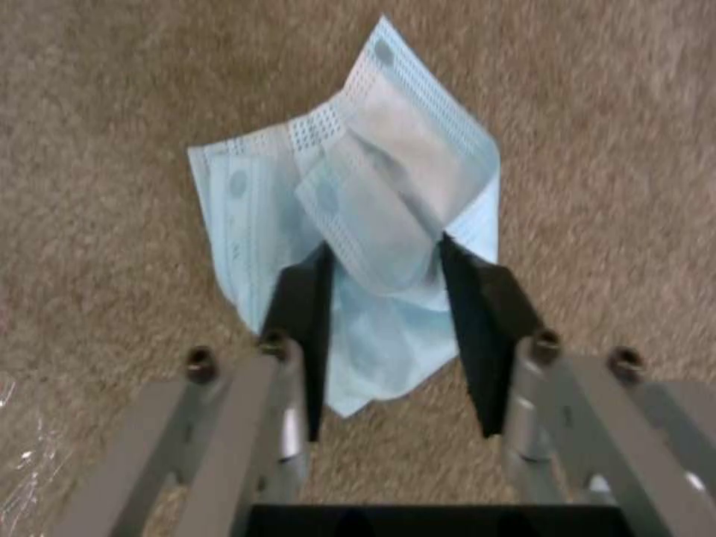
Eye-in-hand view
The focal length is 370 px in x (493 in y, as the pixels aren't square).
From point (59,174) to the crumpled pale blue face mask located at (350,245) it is 9.5 cm.
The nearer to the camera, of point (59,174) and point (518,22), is point (59,174).
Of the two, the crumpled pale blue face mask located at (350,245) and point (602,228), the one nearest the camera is the crumpled pale blue face mask located at (350,245).
